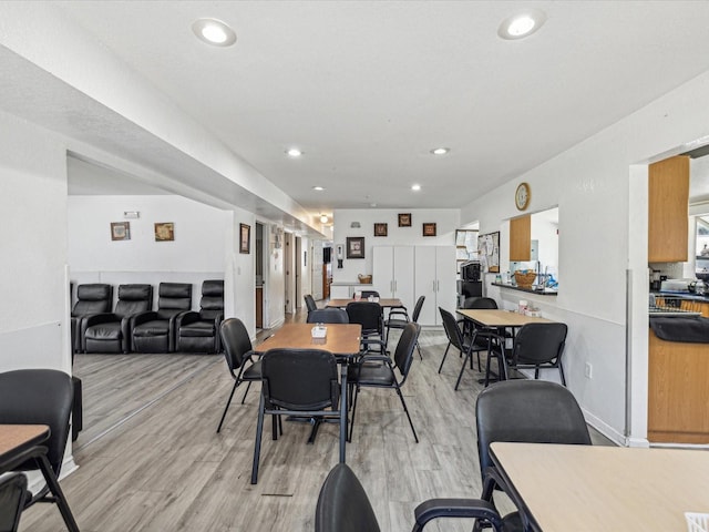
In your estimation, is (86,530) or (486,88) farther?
(486,88)

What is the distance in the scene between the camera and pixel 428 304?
24.4 ft

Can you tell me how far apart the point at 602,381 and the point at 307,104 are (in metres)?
3.29

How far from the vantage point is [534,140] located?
3.39m

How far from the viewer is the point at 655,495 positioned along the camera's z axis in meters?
1.00

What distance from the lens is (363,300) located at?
17.1 ft

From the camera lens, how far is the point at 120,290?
19.0 ft

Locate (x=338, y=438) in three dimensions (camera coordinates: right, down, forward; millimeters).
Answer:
(-129, 1382, 2918)

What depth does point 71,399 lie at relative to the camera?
1687 millimetres

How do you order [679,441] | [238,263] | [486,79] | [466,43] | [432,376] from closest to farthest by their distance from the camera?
1. [466,43]
2. [486,79]
3. [679,441]
4. [432,376]
5. [238,263]

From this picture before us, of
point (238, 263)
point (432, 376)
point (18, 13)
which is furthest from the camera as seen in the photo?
point (238, 263)

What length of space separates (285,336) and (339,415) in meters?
0.90

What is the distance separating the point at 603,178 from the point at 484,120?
1169 millimetres

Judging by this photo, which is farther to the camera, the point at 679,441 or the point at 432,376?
the point at 432,376

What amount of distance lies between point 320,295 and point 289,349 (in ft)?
38.6

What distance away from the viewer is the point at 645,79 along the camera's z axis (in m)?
2.24

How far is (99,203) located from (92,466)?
508cm

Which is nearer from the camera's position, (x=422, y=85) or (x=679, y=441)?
(x=422, y=85)

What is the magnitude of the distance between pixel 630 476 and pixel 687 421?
244cm

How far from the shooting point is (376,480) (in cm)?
234

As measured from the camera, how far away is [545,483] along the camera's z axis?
105 centimetres

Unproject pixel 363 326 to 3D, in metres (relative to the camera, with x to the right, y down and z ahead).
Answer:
(0.12, 0.78, 4.68)

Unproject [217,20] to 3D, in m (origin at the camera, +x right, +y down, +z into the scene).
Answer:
(-0.65, -1.16, 1.72)
